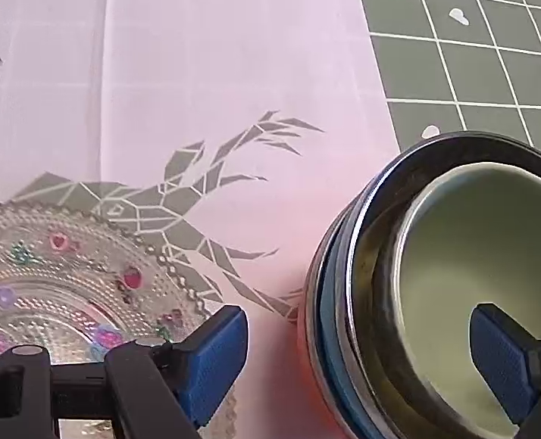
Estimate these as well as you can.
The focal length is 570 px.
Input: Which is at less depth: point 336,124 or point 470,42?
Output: Point 336,124 is nearer the lens.
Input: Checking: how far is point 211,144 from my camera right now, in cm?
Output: Roughly 27.5 centimeters from the viewpoint.
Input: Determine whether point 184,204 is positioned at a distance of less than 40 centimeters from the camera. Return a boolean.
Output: true
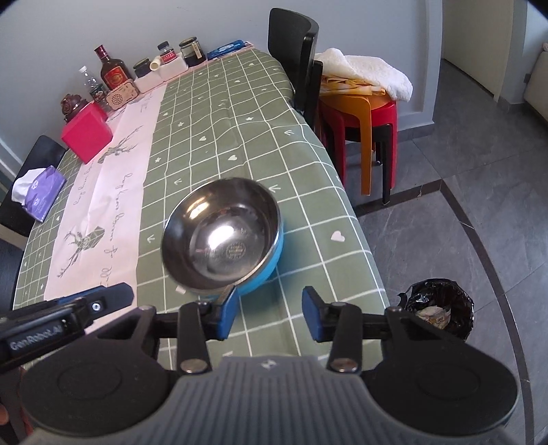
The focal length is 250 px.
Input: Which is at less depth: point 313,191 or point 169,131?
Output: Point 313,191 is nearer the lens.
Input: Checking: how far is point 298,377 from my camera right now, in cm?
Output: Roughly 5.2 centimeters from the viewpoint.
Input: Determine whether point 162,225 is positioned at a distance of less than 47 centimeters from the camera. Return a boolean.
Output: true
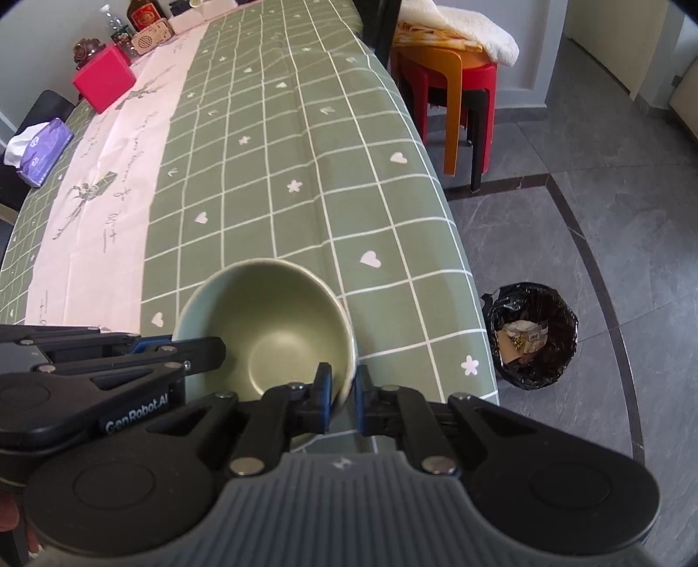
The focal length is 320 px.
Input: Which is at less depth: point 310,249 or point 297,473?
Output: Point 297,473 is nearer the lens.
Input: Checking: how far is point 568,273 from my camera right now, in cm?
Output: Roughly 93.6 centimeters from the viewpoint.
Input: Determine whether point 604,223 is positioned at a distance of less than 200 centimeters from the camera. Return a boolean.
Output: true
